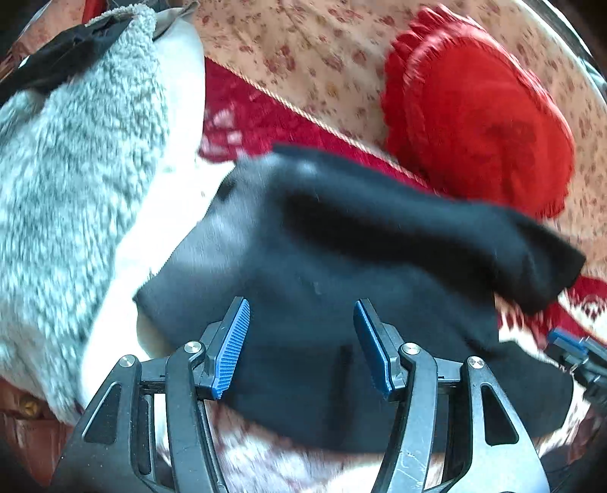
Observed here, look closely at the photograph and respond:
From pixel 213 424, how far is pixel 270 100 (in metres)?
0.343

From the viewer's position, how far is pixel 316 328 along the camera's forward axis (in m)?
0.139

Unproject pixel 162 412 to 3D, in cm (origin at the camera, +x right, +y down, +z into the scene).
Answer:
(-9.0, 10.7, 10.4)

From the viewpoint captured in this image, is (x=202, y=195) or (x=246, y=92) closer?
(x=202, y=195)

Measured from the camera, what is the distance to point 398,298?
0.156 metres

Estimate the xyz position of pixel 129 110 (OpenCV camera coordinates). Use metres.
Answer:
(-0.149, -0.120, 0.136)

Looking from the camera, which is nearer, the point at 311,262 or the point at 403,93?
the point at 311,262

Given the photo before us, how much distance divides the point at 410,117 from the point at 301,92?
7.55 inches

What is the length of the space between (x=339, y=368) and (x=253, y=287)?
74mm

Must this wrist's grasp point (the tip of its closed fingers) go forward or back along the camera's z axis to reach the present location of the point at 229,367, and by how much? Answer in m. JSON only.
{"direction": "back", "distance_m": 0.050}

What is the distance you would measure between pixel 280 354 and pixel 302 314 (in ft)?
0.097

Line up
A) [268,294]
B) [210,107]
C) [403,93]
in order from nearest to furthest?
[268,294]
[210,107]
[403,93]

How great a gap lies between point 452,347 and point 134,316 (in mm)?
234

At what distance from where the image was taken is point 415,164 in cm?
31.8

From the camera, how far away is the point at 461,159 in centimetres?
25.8

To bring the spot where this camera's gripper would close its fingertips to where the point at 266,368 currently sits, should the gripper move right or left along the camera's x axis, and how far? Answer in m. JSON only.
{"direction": "left", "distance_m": 0.020}

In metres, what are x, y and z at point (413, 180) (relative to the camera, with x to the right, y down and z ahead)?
(0.144, -0.087, 0.264)

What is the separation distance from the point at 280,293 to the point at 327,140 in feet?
0.684

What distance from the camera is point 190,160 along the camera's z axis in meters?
0.187

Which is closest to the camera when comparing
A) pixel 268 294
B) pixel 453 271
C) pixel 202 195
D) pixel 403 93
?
pixel 268 294

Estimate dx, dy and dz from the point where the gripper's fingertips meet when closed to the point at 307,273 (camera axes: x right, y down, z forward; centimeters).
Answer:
(0.5, -1.8, 2.9)

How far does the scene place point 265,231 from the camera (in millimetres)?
167

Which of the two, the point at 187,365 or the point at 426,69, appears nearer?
the point at 187,365

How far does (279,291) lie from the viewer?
14.8 centimetres

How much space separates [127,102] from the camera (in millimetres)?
133

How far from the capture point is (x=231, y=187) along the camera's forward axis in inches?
7.00

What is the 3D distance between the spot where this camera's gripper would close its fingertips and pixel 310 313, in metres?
0.017
